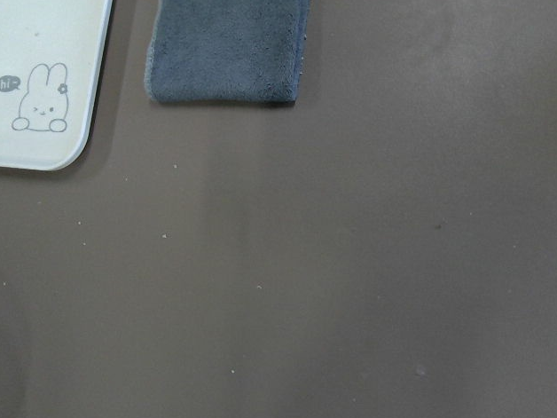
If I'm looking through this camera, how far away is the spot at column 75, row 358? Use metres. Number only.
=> 0.325
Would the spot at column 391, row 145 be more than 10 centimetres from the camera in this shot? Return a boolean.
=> true
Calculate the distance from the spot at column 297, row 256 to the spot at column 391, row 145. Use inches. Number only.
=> 4.0
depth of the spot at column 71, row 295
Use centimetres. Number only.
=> 33.4
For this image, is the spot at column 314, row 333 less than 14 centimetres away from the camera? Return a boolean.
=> false
